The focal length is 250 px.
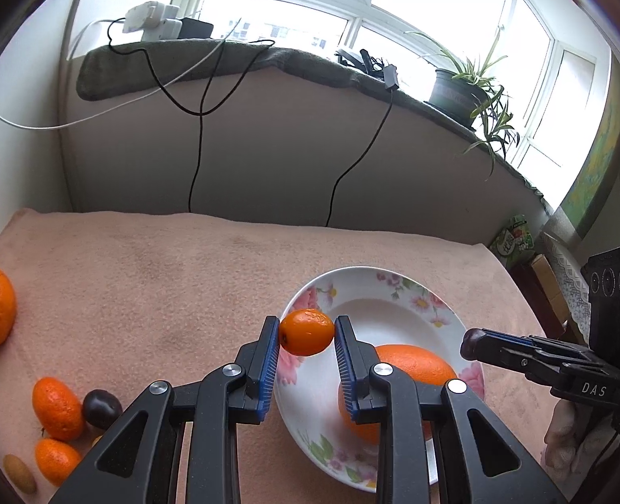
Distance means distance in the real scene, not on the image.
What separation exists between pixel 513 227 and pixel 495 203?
0.179m

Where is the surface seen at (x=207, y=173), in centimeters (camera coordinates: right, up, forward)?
(-15.3, 11.8, 33.3)

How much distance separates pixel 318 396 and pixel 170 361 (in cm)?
9.8

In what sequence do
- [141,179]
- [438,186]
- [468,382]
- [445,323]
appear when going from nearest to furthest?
1. [468,382]
2. [445,323]
3. [141,179]
4. [438,186]

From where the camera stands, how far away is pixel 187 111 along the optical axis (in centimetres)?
22.1

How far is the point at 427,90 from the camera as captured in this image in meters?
0.814

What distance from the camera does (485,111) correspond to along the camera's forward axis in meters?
0.310

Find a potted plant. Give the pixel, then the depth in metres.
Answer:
[461, 94], 0.369 metres

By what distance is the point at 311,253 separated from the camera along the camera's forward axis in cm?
25.0

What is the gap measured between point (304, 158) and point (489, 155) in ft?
1.468

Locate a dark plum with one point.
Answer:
(102, 408)

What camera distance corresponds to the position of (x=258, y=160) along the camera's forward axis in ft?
1.123

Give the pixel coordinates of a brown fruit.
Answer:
(19, 478)

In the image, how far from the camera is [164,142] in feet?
0.926

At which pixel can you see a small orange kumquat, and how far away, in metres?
[307, 332], 0.108 metres

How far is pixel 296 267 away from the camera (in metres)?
0.228

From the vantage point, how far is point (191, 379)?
0.419 ft

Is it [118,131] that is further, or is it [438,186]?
[438,186]

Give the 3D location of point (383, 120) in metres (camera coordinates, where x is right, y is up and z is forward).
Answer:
(0.106, 0.191, 0.310)

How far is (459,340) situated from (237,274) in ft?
0.672

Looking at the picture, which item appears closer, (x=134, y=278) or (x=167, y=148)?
(x=134, y=278)

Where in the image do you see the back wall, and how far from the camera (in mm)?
(272,154), 341 mm

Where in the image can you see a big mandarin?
(1, 300)
